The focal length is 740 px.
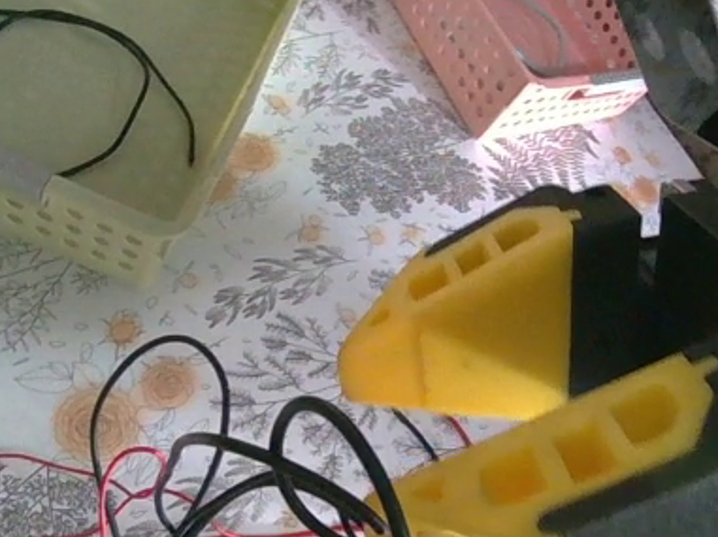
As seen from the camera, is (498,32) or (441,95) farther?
(441,95)

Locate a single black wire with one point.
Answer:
(53,17)

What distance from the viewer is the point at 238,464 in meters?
0.391

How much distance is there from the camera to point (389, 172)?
1.767 ft

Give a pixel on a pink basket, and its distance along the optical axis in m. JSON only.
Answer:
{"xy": [545, 85], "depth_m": 0.529}

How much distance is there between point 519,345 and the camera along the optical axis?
0.570ft

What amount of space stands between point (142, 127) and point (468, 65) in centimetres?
25.4

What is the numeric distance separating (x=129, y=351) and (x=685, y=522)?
1.122 feet

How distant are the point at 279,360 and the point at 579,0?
486mm

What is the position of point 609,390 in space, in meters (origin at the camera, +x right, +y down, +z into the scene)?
(0.041, 0.020, 0.117)

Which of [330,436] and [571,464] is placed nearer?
[571,464]

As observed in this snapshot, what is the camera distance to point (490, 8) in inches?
26.78

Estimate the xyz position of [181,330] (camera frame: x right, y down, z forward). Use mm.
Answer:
(-99, 35, 416)

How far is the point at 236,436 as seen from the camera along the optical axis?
0.398 metres

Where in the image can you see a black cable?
[377,471]

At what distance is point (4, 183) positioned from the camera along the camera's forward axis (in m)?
0.334

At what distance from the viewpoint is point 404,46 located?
0.614 meters

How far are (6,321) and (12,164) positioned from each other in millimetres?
91

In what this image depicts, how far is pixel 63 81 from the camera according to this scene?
459 millimetres

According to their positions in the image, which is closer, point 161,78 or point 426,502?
point 426,502
